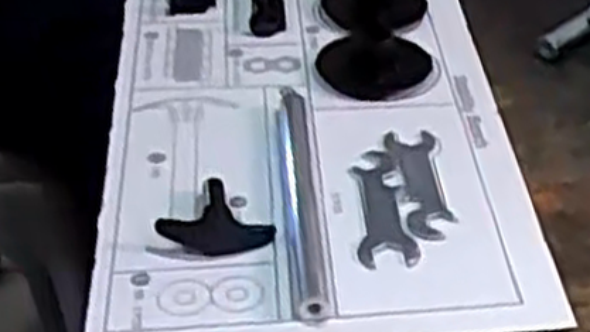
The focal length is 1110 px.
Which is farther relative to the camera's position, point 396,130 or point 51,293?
point 51,293

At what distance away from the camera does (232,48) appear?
2.361ft

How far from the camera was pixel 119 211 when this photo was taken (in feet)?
1.90

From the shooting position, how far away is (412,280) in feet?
1.77

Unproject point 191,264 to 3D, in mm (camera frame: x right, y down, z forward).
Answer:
(-50, 48, 547)

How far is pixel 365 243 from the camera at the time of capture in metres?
0.56

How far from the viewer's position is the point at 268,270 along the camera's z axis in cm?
54.7

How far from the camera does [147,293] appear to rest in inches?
20.95

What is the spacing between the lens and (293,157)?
615 mm

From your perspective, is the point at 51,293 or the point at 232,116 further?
the point at 51,293

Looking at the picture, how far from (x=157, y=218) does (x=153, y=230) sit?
17 mm

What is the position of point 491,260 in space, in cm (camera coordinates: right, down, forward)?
(9.7, 4.7, 54.1)

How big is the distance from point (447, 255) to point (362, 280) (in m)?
0.05

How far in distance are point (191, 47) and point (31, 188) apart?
39.7cm

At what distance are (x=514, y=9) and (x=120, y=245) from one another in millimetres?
432

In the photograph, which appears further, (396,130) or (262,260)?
(396,130)

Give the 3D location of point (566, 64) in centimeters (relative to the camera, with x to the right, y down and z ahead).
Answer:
(17.6, -6.6, 70.6)

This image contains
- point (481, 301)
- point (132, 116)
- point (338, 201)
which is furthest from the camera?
point (132, 116)

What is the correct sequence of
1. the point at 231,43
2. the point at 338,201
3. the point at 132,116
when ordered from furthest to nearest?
1. the point at 231,43
2. the point at 132,116
3. the point at 338,201

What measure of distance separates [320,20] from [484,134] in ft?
0.50

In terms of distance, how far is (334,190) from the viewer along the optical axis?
23.36 inches

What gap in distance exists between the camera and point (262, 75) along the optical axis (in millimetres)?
700

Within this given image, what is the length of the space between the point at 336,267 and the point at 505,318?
0.09 metres
